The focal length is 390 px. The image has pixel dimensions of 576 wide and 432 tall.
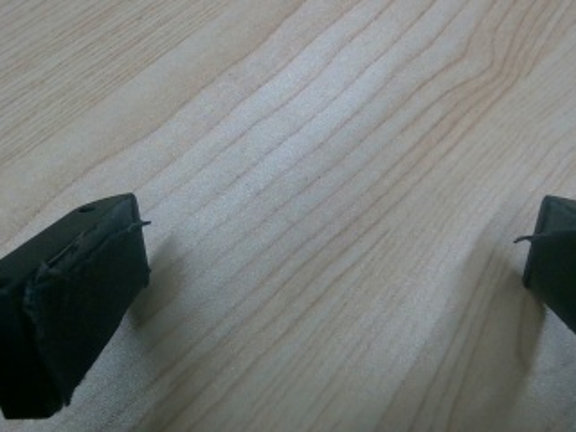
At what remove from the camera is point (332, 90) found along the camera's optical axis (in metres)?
0.12

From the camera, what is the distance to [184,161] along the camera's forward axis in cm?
11.3

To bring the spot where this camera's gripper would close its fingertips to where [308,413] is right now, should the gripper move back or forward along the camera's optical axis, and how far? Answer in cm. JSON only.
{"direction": "back", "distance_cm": 2.2}

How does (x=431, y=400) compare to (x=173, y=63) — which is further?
(x=173, y=63)

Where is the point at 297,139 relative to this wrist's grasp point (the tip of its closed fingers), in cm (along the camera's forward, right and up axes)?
(0.3, -1.3, 2.4)

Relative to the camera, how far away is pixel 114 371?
0.308 ft

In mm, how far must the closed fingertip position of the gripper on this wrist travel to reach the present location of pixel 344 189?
10

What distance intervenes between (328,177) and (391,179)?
0.058 ft

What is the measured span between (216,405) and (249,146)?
0.07 m

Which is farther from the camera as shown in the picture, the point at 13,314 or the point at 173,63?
the point at 173,63

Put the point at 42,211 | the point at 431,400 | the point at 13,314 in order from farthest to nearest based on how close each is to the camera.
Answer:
the point at 42,211
the point at 431,400
the point at 13,314

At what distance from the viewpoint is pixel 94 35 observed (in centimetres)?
13.1

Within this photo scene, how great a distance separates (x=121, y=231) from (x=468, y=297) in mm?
82

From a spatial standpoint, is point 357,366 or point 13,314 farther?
point 357,366

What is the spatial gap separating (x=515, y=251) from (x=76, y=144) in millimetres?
126

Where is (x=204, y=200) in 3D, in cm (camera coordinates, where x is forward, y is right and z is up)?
(10.8, -2.3, 0.4)

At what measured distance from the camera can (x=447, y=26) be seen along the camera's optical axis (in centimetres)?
12.7

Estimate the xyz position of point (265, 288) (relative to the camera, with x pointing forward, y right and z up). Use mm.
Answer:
(99, -6, -18)

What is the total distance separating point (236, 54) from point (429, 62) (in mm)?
62

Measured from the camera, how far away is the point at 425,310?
9.6 cm

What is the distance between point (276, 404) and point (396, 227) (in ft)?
0.17

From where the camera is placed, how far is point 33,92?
0.12 metres

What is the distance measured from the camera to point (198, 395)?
0.299ft

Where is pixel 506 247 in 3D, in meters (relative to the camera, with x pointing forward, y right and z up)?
(0.100, 0.058, -0.008)

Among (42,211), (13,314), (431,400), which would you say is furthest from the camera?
(42,211)

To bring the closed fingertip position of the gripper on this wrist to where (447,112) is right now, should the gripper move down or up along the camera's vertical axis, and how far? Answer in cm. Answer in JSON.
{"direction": "up", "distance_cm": 3.3}

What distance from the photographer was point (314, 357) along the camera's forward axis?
0.305 ft
